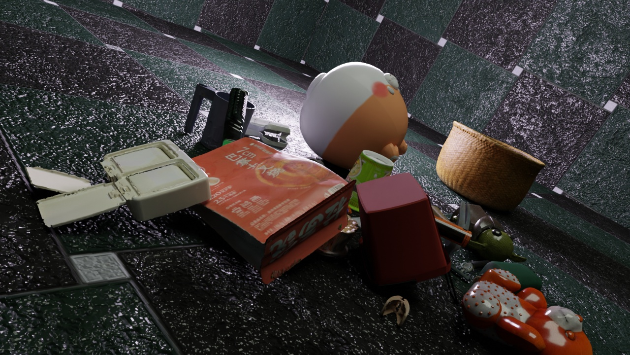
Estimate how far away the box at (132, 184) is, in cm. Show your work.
Opposite edges: (40, 214), (203, 170)
Physical span ≈ 20.4 cm
Span in pixels = √((203 - 40)² + (214 - 170)²) = 169 px
Focal length ≈ 450 px
Depth = focal length · physical span / span in pixels = 450 · 20.4 / 169 = 54.3 cm
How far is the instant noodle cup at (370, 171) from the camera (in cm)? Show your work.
Opposite edges: (381, 154), (349, 207)
Physical span ≈ 12.5 cm
Span in pixels = √((381 - 349)² + (207 - 154)²) = 62 px
Depth = focal length · physical span / span in pixels = 450 · 12.5 / 62 = 90.7 cm
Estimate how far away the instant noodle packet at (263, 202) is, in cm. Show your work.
Opposite edges: (217, 148), (317, 249)
Physical span ≈ 19.0 cm
Span in pixels = √((317 - 217)² + (249 - 148)²) = 142 px
Depth = focal length · physical span / span in pixels = 450 · 19.0 / 142 = 60.2 cm
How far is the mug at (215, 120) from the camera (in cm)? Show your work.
Opposite edges: (189, 110), (246, 130)
Physical span ≈ 12.0 cm
Span in pixels = √((246 - 189)² + (130 - 110)²) = 60 px
Depth = focal length · physical span / span in pixels = 450 · 12.0 / 60 = 90.0 cm
